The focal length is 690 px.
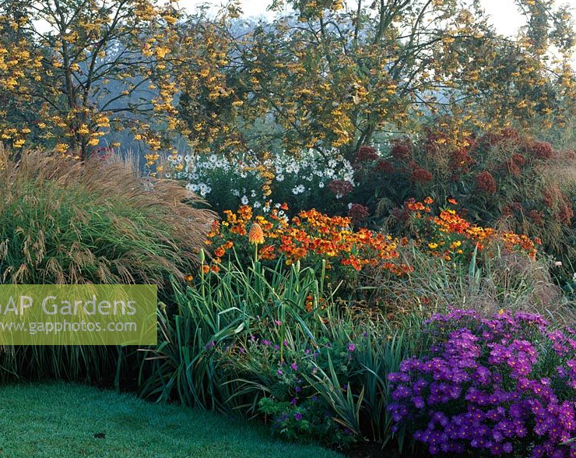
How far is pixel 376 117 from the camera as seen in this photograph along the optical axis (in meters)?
8.51

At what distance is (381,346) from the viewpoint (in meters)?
4.21

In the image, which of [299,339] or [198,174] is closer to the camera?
[299,339]

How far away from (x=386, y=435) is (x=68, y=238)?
2454 mm

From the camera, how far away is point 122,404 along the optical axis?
4.17 meters

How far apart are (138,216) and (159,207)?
36cm

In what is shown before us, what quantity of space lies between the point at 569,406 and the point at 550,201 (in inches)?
199

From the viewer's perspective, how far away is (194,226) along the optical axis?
548 cm

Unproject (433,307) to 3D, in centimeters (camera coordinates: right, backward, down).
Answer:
(99, -469, 53)

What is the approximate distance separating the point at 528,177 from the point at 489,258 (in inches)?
102

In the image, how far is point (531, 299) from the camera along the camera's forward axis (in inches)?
203

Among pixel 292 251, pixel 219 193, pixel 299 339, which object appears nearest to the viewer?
pixel 299 339

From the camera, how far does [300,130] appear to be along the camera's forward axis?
869 cm

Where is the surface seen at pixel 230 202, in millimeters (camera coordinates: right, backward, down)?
(-695, -8230, -312)

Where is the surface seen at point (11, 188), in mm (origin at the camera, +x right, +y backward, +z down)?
(-1966, -4868, -285)

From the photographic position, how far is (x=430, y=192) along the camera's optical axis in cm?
780

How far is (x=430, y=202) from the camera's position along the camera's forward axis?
22.4 feet

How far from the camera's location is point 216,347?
14.0ft

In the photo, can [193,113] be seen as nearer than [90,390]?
No

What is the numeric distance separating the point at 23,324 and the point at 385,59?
229 inches

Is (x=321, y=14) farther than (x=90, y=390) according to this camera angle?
Yes

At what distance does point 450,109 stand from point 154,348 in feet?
23.2

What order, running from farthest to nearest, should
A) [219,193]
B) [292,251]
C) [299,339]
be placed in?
1. [219,193]
2. [292,251]
3. [299,339]
